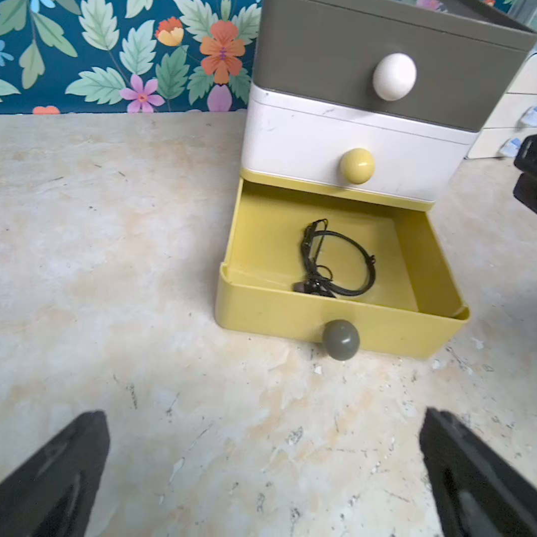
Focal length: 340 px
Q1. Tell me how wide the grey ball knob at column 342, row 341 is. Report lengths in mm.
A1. 27

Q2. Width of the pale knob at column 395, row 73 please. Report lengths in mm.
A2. 28

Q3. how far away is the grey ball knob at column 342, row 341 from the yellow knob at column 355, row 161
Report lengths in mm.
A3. 137

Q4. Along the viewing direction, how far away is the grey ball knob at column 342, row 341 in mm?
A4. 249

